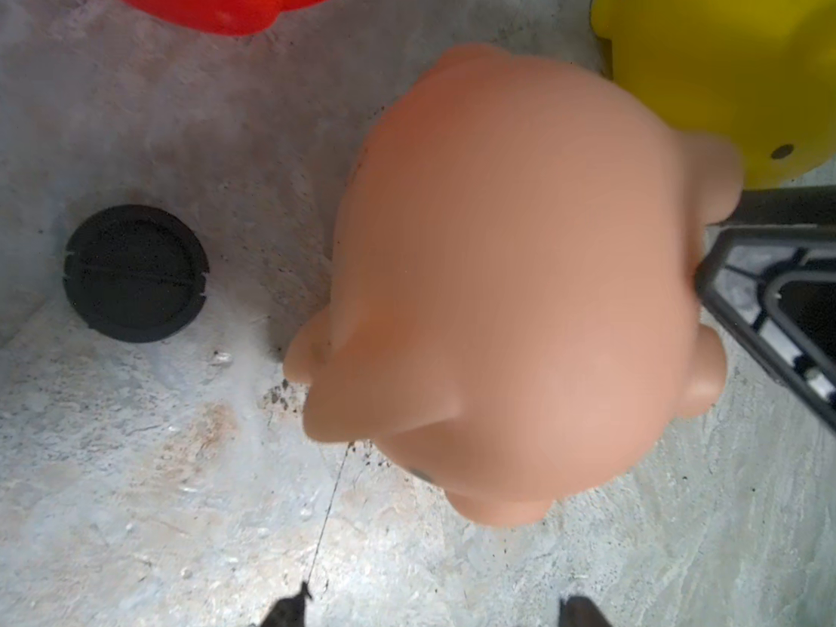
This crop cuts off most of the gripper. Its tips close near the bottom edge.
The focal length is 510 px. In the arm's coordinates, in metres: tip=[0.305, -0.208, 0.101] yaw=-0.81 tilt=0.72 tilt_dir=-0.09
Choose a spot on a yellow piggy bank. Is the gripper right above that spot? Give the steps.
Yellow piggy bank: at (760, 23)
Spot straight below the gripper: (282, 482)
Gap right in the picture ≈ 0.159 m
Gap up in the picture ≈ 0.155 m
Picture right, in the arm's axes = (cos(yaw), sin(yaw)) = (cos(-0.81), sin(-0.81)) = (0.689, -0.724)
Picture up, in the arm's axes = (-sin(yaw), cos(yaw)) = (0.724, 0.689)
Move = gap right × picture right + gap up × picture up = 0.159 × (0.689, -0.724) + 0.155 × (0.724, 0.689) = (0.222, -0.008) m
New position = tip + move = (0.305, -0.208) + (0.222, -0.008) = (0.527, -0.216) m
Distance to move = √(0.222² + (-0.008)²) = 0.222 m
Lined up (within 0.02 m)? 0.222 ≥ 0.02, so no
